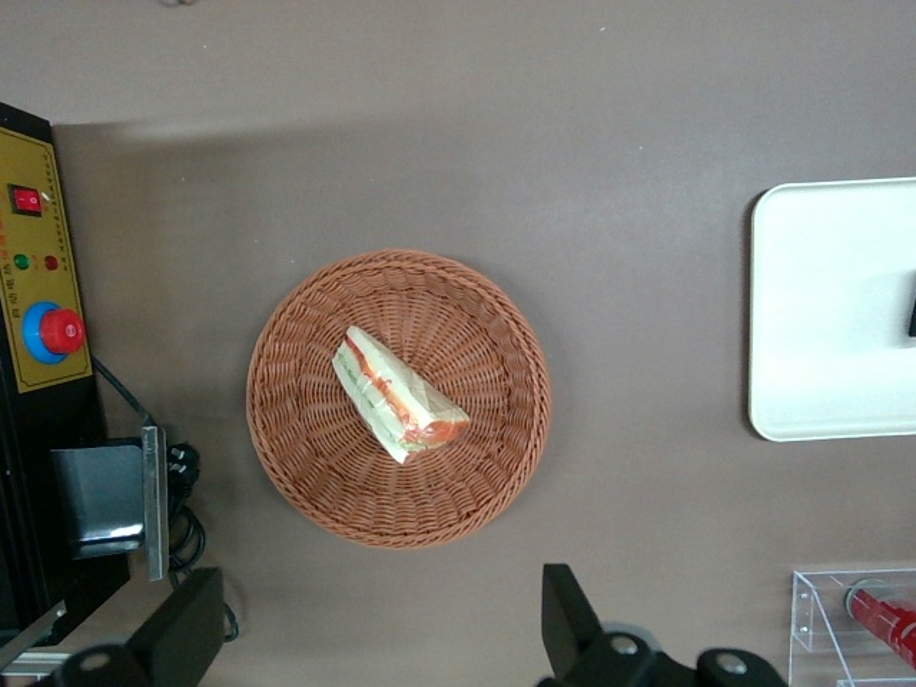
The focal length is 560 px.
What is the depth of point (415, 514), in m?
0.569
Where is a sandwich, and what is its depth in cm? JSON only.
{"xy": [397, 395], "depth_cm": 48.1}
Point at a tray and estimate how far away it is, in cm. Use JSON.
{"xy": [832, 329], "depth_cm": 57.3}
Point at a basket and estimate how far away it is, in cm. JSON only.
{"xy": [473, 315], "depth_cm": 55.6}
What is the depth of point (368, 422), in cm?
49.5
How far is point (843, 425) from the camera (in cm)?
58.6
